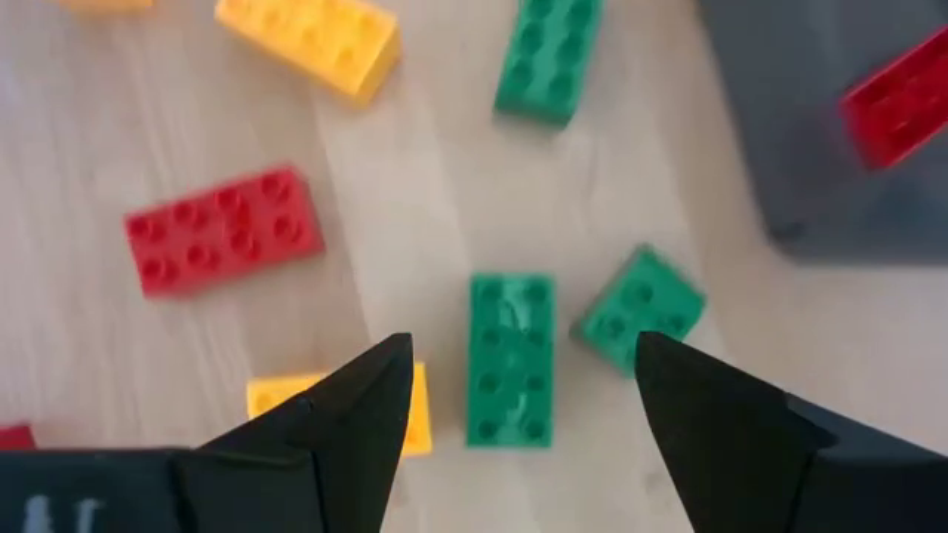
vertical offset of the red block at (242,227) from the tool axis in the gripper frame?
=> 0.010 meters up
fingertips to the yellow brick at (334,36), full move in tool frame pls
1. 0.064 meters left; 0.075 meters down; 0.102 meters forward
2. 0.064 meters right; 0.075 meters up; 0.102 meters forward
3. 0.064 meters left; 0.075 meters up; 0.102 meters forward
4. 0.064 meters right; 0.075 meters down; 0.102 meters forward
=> 3
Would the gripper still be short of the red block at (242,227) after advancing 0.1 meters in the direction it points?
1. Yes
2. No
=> 2
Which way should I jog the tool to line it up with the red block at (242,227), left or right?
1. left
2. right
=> 1
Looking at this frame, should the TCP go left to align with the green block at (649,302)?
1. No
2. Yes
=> 1
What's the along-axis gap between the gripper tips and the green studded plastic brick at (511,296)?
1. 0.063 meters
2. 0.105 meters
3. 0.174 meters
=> 1
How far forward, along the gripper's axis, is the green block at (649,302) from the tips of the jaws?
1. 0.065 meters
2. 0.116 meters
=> 1
